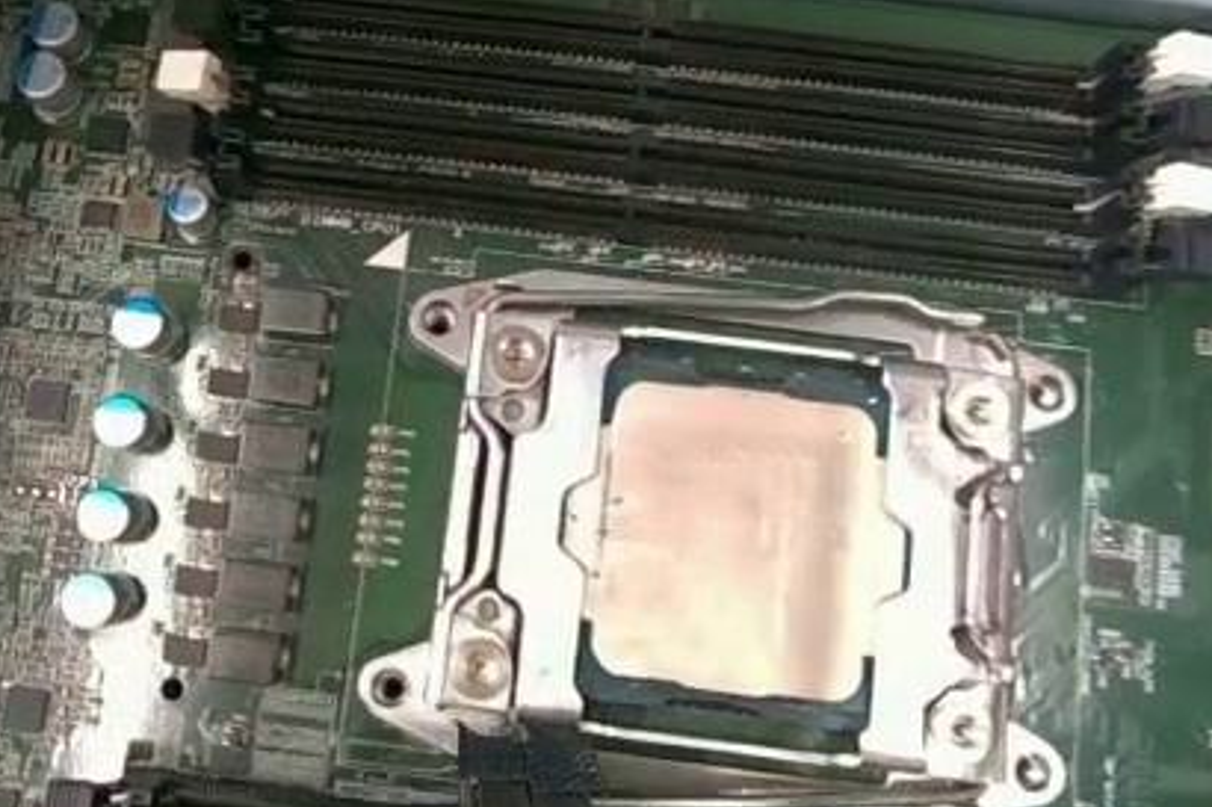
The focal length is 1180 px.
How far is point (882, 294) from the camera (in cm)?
18.2
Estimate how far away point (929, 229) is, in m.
0.184
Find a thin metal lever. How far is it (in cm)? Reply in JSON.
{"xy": [820, 805], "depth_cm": 16.8}
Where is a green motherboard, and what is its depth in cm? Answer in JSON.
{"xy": [19, 595], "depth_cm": 17.8}
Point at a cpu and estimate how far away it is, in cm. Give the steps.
Location: (737, 521)
Opposite edges: (718, 689), (759, 391)
Size in pixels = sqrt((759 - 718)^2 + (689 - 391)^2) = 301 px
Physical size ≈ 4.4 cm
Depth = focal length * physical size / size in pixels = 1180 * 4.4 / 301 = 17.2 cm
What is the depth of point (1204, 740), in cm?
17.1
